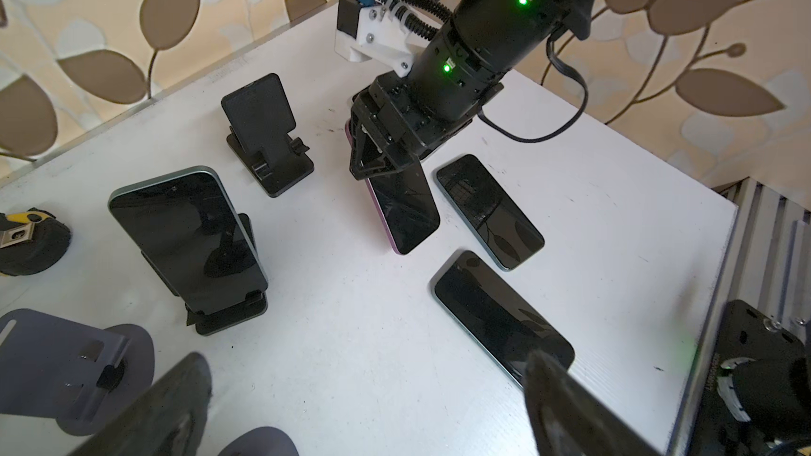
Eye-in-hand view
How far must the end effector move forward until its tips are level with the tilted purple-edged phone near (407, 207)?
238 millimeters

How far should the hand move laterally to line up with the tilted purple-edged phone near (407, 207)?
right: 45 millimeters

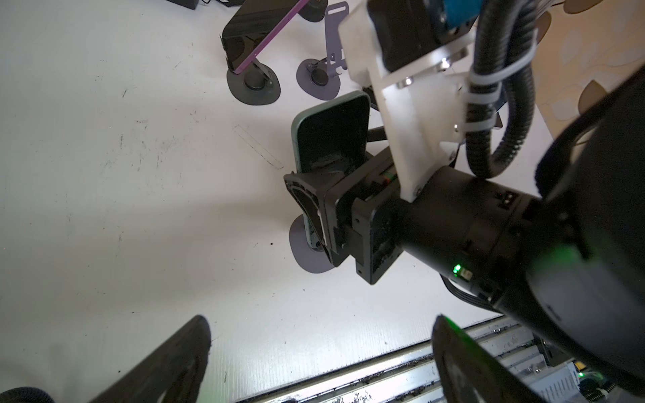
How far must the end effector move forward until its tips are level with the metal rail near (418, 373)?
111 millimeters

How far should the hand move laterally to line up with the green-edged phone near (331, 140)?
right: 9 millimeters

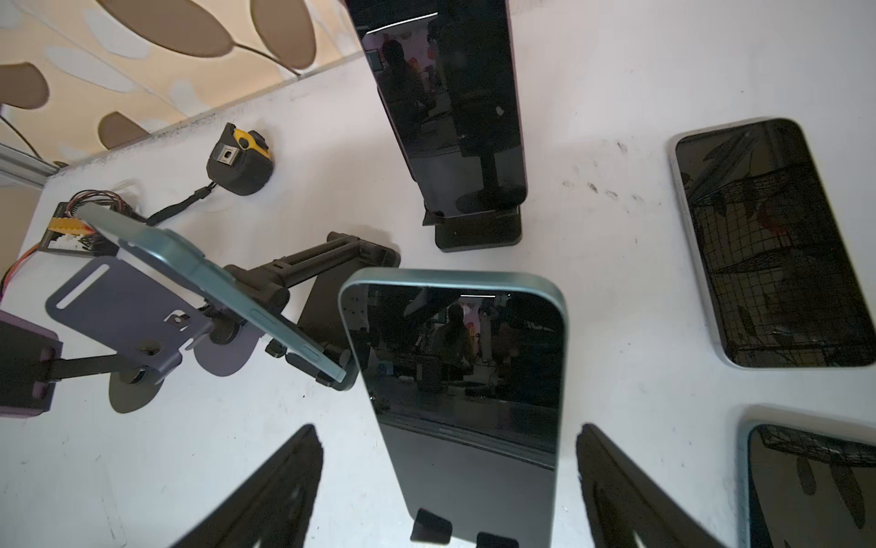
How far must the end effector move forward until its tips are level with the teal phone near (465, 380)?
12 millimeters

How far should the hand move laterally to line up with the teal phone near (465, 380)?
right: 7 millimeters

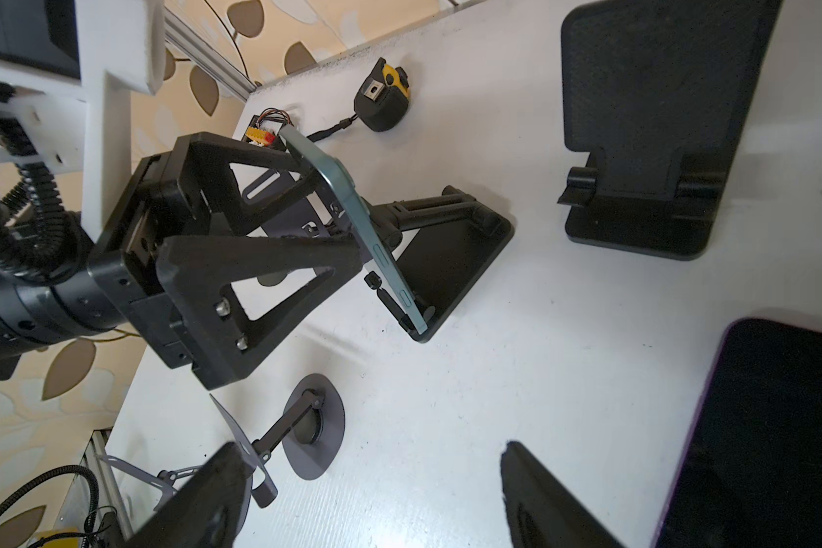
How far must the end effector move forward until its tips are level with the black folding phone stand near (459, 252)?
183 millimeters

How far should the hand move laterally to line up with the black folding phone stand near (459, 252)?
right: 73 millimeters

